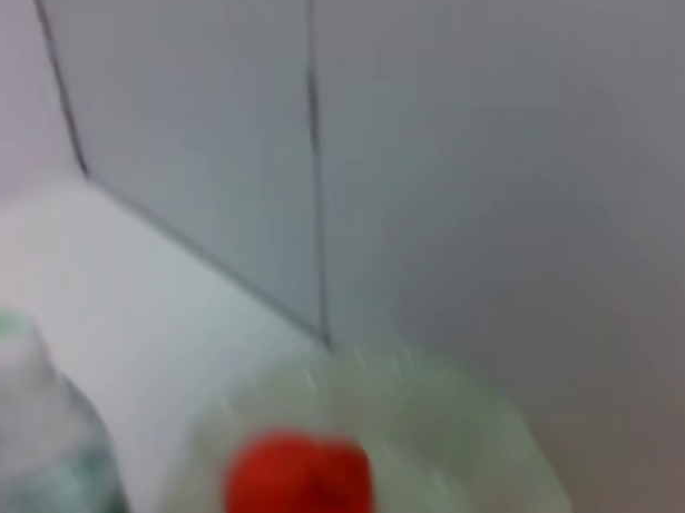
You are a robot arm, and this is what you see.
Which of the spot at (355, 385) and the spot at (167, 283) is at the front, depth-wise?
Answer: The spot at (355, 385)
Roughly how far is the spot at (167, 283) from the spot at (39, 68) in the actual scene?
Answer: ~0.274 meters
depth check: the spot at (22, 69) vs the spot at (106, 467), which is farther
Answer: The spot at (22, 69)
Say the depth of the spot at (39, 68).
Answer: ~0.707 meters
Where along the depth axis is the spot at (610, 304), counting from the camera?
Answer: ~0.337 meters
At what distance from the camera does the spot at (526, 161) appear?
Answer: ~0.340 meters
